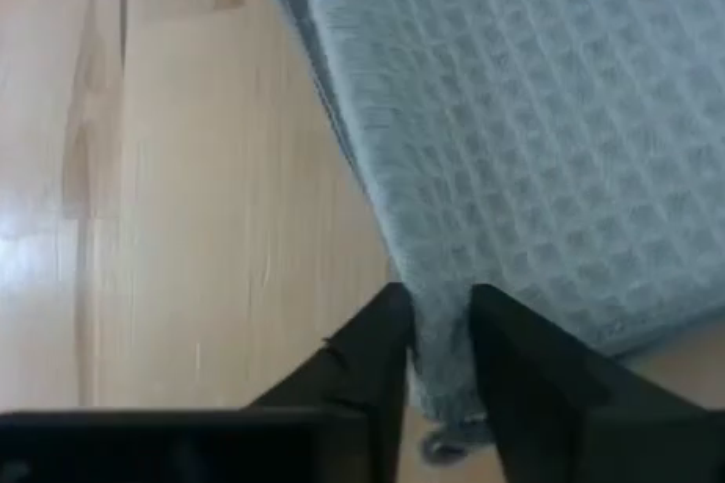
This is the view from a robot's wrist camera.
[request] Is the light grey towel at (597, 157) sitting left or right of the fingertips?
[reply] Right.
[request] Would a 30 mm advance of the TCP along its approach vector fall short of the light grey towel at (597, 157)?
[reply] No.
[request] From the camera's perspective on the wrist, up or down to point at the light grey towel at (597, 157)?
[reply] Up.
